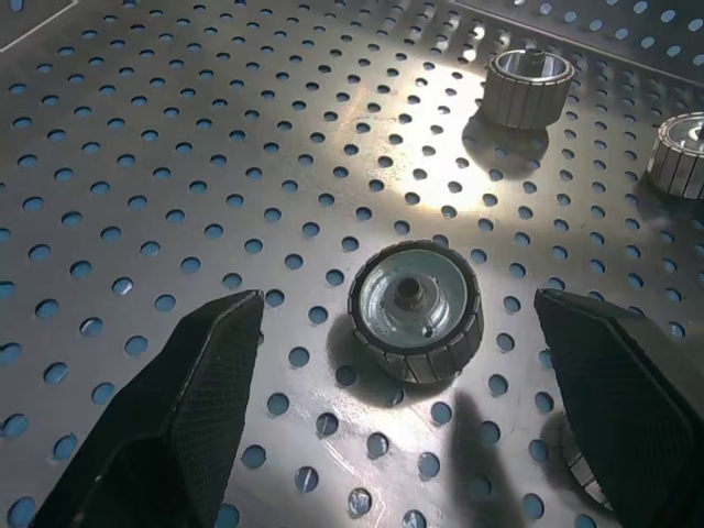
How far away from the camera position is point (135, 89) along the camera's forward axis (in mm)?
181

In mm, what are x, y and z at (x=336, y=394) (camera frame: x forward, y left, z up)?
(125, 5, -37)

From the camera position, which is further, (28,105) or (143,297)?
(28,105)

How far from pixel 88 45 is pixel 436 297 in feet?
0.641

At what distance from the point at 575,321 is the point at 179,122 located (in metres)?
0.161

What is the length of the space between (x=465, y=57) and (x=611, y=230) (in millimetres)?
119

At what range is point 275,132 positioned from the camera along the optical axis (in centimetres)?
17.8

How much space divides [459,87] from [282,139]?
96 mm

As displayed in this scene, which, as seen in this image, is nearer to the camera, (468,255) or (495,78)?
(468,255)

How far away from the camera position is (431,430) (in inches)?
4.82

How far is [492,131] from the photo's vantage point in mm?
197

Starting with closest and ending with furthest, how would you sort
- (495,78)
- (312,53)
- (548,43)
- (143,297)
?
(143,297) → (495,78) → (312,53) → (548,43)

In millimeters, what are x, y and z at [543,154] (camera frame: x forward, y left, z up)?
(193, -86, 50)

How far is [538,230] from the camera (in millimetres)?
168

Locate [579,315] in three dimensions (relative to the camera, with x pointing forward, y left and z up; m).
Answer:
(0.084, -0.045, -0.010)

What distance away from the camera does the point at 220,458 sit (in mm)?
75

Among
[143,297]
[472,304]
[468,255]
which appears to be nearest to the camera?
[472,304]

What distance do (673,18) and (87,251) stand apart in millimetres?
301

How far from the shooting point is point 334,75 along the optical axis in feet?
0.669

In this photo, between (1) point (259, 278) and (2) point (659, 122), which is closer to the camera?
(1) point (259, 278)

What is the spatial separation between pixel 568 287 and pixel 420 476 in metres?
0.087

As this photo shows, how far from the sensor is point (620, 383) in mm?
70

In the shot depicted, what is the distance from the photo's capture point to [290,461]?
0.113 meters
